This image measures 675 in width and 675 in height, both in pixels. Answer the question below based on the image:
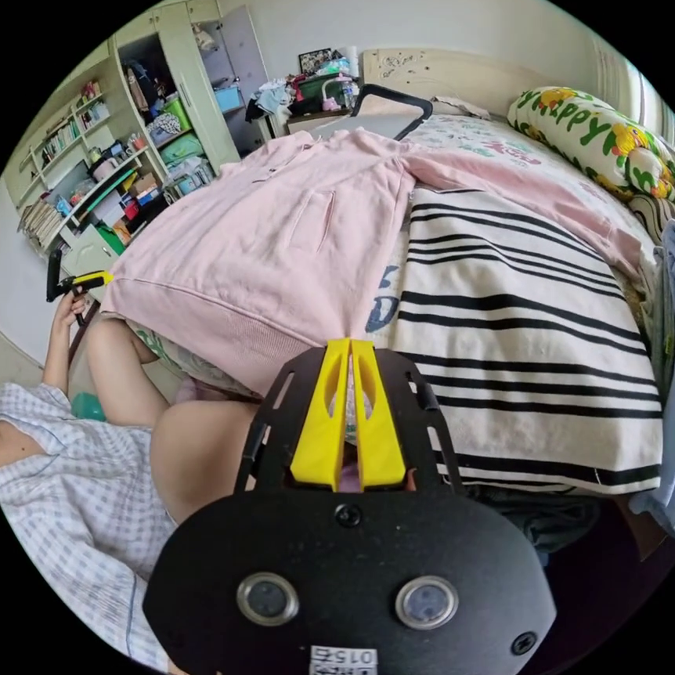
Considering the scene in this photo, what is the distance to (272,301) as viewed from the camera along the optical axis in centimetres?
22.8

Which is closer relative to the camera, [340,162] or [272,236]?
[272,236]

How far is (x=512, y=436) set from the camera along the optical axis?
0.141 meters

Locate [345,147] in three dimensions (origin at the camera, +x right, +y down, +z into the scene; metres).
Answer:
(0.015, -0.517, 0.475)

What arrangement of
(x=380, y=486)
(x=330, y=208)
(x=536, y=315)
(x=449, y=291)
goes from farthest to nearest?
(x=330, y=208) → (x=449, y=291) → (x=536, y=315) → (x=380, y=486)

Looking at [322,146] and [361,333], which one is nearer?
[361,333]

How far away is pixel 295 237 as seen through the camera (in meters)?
0.262

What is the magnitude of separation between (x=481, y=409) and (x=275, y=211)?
0.379 meters

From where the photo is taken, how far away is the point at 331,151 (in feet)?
1.572

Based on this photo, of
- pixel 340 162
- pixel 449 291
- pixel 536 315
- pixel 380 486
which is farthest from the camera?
pixel 340 162

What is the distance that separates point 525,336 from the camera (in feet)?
0.482

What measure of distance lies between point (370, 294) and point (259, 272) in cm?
13.0

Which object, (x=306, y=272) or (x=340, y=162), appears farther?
(x=340, y=162)

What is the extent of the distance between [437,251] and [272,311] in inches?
7.92

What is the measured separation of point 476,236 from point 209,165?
283.4cm

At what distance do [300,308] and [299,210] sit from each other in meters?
0.181

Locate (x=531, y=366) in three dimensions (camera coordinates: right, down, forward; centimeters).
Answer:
(16.0, 2.3, 13.9)

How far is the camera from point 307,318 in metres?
0.217

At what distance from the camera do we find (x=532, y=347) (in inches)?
5.55

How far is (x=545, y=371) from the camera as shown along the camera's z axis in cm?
13.0

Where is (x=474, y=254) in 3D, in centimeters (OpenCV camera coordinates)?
(15.0, -9.2, 20.6)

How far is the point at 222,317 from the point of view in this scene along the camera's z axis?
0.797 feet

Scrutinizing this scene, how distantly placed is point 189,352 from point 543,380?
1.535 ft
